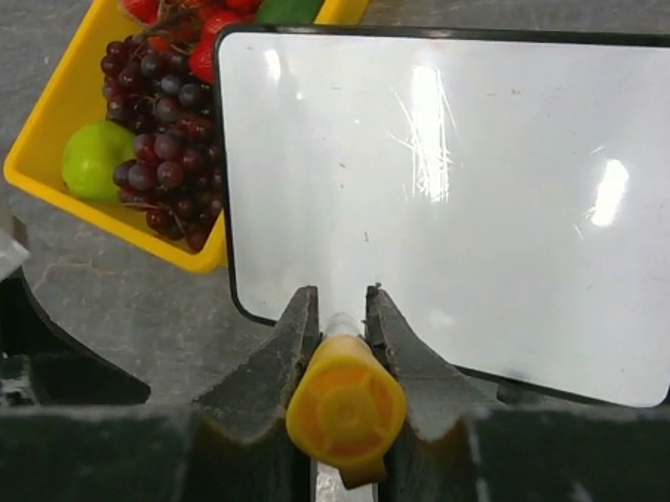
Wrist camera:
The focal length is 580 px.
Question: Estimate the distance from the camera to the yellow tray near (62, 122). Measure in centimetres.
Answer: Roughly 53.5 cm from the viewpoint.

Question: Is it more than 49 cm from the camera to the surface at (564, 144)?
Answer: no

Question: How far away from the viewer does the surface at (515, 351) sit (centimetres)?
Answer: It's 35.5 cm away.

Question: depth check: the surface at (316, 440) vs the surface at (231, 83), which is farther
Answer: The surface at (231, 83), by depth.

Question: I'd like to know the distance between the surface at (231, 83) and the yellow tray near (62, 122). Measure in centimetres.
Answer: Roughly 25.1 cm.

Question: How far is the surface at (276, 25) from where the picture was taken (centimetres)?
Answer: Close to 34.3 cm.

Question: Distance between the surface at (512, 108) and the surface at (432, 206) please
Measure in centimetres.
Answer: Around 7.3 cm, point to point.

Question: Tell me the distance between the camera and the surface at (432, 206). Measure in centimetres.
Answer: Around 34.4 cm.

